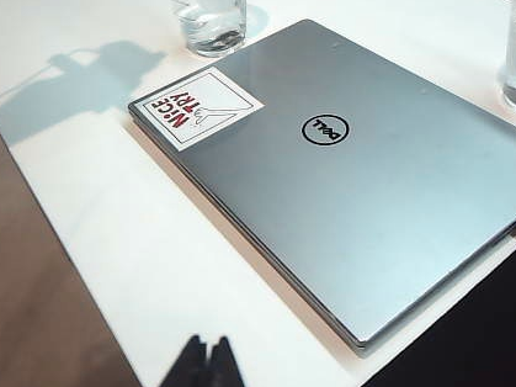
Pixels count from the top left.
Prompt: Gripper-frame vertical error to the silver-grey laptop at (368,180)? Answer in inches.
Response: Down: 6.7 in

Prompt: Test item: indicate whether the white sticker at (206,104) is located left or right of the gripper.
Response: Left

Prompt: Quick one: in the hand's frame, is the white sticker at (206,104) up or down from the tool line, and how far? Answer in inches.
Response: Down: 6.5 in

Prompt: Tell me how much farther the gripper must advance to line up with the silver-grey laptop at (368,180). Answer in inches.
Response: 11.6 in

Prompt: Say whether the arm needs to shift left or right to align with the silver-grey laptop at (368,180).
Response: Right

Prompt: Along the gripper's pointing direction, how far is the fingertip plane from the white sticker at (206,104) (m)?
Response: 0.408 m

